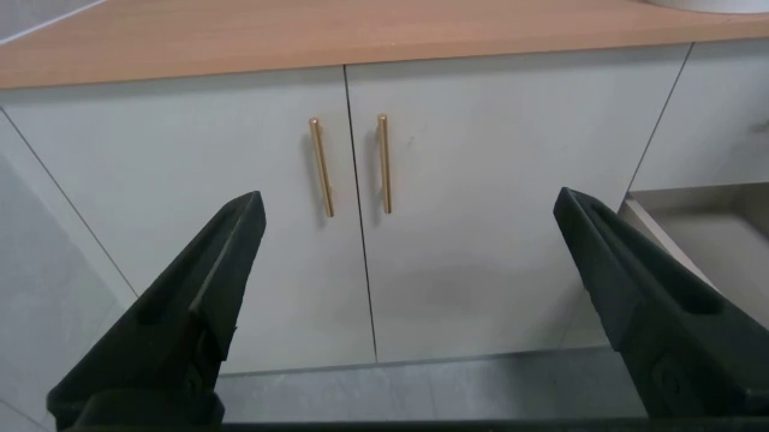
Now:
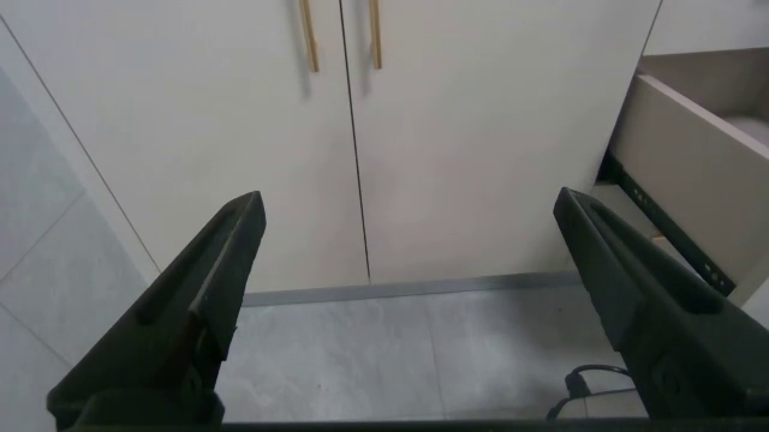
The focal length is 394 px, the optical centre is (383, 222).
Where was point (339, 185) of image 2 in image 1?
[349, 287]
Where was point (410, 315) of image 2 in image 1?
[414, 385]
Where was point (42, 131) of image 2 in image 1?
[78, 251]
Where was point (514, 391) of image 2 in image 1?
out of view
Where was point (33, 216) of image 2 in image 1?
[71, 333]
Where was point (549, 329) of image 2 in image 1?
[544, 400]
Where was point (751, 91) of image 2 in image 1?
[732, 195]
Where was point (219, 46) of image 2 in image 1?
[242, 189]
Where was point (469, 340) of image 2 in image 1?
[469, 411]
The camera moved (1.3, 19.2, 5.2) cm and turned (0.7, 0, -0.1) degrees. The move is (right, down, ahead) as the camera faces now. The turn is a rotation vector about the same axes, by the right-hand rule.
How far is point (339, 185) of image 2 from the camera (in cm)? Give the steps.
Same point in image 1: (349, 287)
Lens distortion: small
Corrected for the turn = (349, 287) rotated by (-0.7, 0, 0.1) degrees = (349, 292)
Disparity in y = 292 − 185 = 107 px
Pixels from centre = 292 − 222 = 70 px
Depth = (focal length × move down − pixels from centre × move ahead) / disparity = (394 × 19.2 − 70 × 5.2) / 107 = (7564.8 − 364) / 107 = 7200.8 / 107 = 67.3 cm
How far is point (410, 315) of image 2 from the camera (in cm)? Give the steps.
Same point in image 1: (414, 385)
Lens distortion: small
Corrected for the turn = (414, 385) rotated by (-0.7, 0, 0.1) degrees = (414, 391)
Disparity in y = 391 − 315 = 76 px
Pixels from centre = 391 − 222 = 169 px
Depth = (focal length × move down − pixels from centre × move ahead) / disparity = (394 × 19.2 − 169 × 5.2) / 76 = (7564.8 − 878.8) / 76 = 6686 / 76 = 88.0 cm
